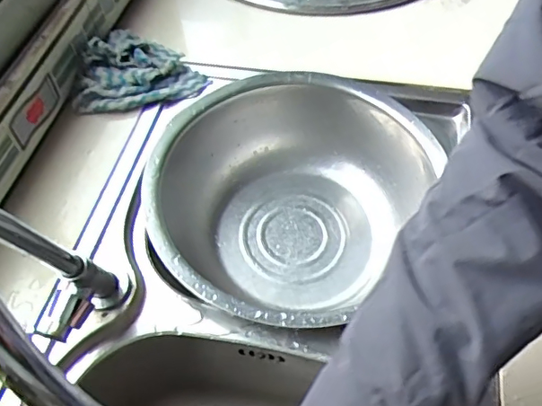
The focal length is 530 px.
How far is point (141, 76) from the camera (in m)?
0.632
